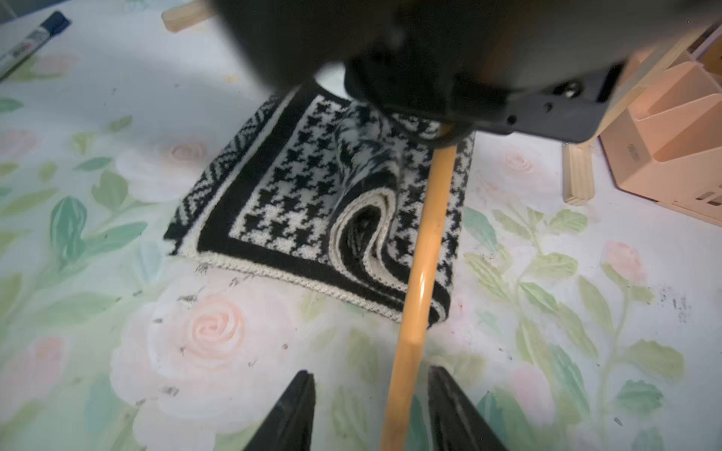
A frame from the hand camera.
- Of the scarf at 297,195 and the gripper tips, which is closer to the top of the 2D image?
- The scarf at 297,195 is nearer the top of the 2D image than the gripper tips.
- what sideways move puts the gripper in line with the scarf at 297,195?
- Best guess: 0.062 m to the left.
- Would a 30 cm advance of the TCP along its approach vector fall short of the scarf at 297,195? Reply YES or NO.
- NO
